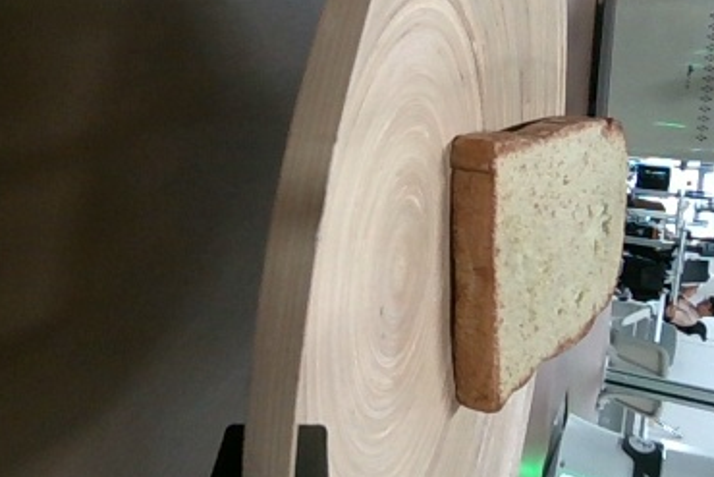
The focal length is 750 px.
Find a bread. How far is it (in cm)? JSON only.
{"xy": [539, 188], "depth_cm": 31.2}
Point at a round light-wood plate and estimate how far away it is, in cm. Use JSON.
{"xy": [440, 41], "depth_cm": 24.9}
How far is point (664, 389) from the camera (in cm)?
167.8
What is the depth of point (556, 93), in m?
0.36
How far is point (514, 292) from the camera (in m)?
0.31
